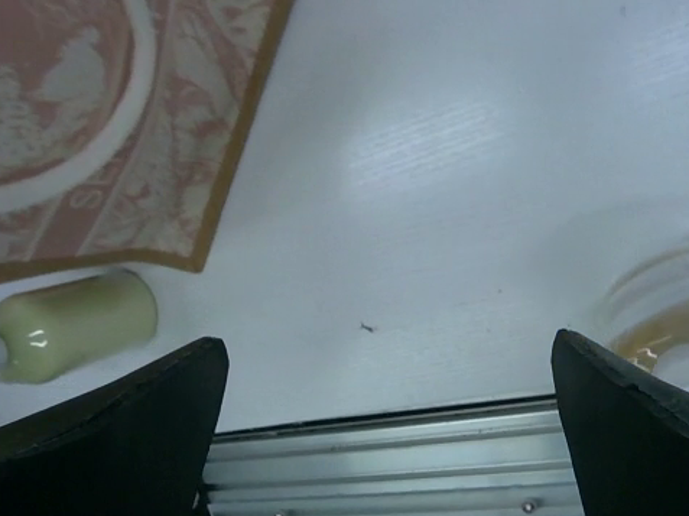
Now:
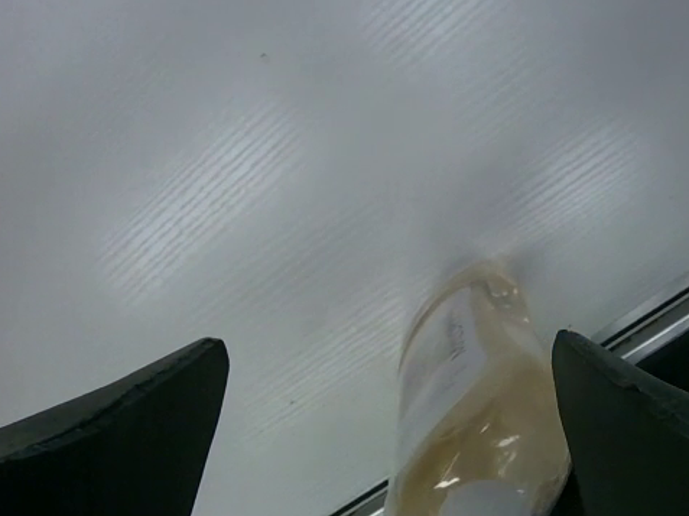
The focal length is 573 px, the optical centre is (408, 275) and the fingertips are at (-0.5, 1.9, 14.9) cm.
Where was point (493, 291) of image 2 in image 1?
out of view
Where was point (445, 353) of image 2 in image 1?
[682, 277]
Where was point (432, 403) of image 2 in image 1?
[666, 297]
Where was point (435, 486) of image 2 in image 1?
[661, 339]
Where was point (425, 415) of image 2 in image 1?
[659, 302]
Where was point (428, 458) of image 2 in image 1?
[658, 323]
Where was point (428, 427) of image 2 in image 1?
[663, 306]
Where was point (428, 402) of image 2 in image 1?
[661, 297]
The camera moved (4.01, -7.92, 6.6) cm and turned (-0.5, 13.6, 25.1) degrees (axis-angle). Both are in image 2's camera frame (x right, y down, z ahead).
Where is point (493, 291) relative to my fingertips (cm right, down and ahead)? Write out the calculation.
In image 1: out of view, so can't triangulate
Depth ≈ 30.6 cm
Right of the camera = (x − centre x) × depth ÷ focal length = (493 − 408) × 30.6 ÷ 573 = 4.5 cm
Down from the camera = (y − centre y) × depth ÷ focal length = (291 − 275) × 30.6 ÷ 573 = 0.9 cm
Offset = (right, down, depth) − fingertips = (4.5, 0.9, 30.6) − (-0.5, 1.9, 14.9) = (5.0, -1.0, 15.7) cm
Between the fingers? no
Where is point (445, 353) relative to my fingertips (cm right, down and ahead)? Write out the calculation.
In image 1: (682, 277)
Lens distortion: small
Corrected for the turn = (682, 277) rotated by (0.5, -13.6, -25.1) degrees = (510, 192)
Parallax in y = 192 − 353 = -161 px
Pixels from centre = 192 − 275 = -83 px
Depth = (focal length × move down − pixels from centre × move ahead) ÷ parallax = (573 × (-7.92) − (-83) × 6.6) ÷ (-161) = (-4538.16 − (-547.8)) ÷ (-161) = -3990.36 ÷ (-161) = 24.8 cm
Right of the camera = (x − centre x) × depth ÷ focal length = (445 − 408) × 24.8 ÷ 573 = 1.6 cm
Down from the camera = (y − centre y) × depth ÷ focal length = (353 − 275) × 24.8 ÷ 573 = 3.4 cm
Offset = (right, down, depth) − fingertips = (1.6, 3.4, 24.8) − (-0.5, 1.9, 14.9) = (2.1, 1.5, 9.9) cm
Between the fingers? no
